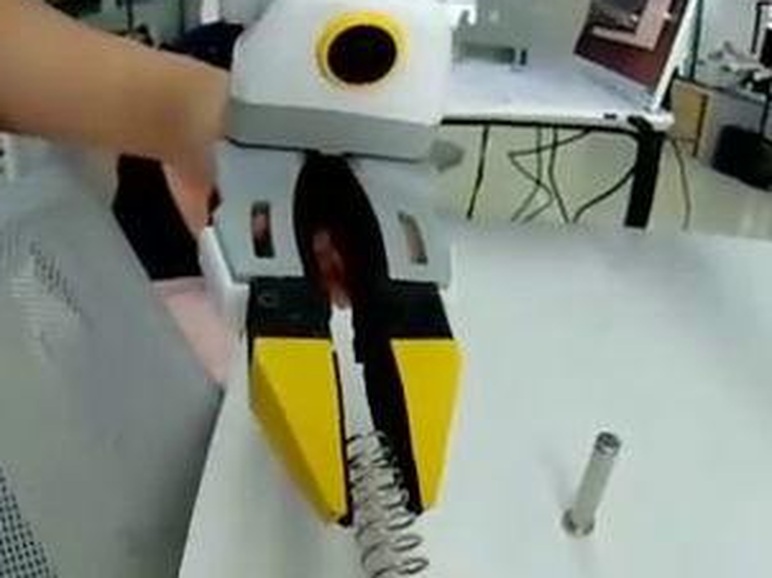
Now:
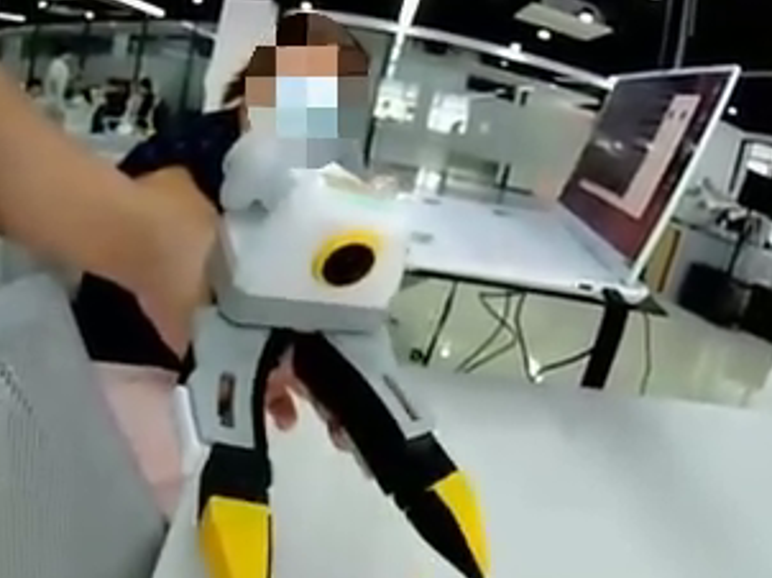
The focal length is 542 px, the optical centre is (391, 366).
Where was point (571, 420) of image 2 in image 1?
[617, 256]
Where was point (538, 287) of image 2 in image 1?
[563, 121]
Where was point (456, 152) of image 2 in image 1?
[470, 43]
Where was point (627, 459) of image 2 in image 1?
[678, 288]
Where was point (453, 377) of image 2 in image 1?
[494, 225]
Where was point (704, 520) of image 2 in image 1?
[763, 342]
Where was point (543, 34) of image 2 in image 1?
out of view
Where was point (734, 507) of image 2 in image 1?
out of view
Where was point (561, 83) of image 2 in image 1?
out of view
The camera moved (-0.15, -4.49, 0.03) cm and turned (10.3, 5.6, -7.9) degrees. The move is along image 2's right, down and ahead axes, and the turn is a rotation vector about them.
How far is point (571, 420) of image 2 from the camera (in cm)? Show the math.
Match in image 1: (617, 256)
Lens distortion: too large to triangulate
Depth ≈ 55.2 cm
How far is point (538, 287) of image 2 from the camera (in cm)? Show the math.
Match in image 1: (563, 121)
Lens distortion: too large to triangulate
Depth ≈ 48.7 cm
